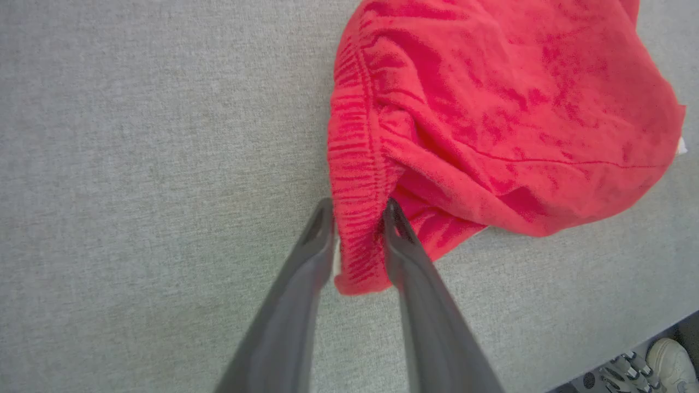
Which one is more distant from the lens: the shorts at pixel <492, 119> or pixel <514, 15>?
Pixel <514, 15>.
I need to know if pixel <158, 232> is closer than 0.28 m to the camera. Answer yes or no.
Yes.
Depth reading at pixel <229, 235>, in m? A rough figure will do.
Approximately 0.14 m.
